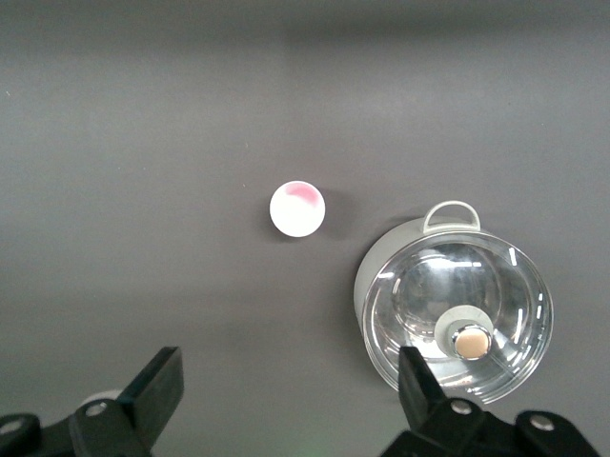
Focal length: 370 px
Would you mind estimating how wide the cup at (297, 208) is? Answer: 8.2 centimeters.
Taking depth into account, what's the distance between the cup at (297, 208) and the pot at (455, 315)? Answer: 25.7 centimeters.
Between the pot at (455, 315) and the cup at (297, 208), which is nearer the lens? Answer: The pot.
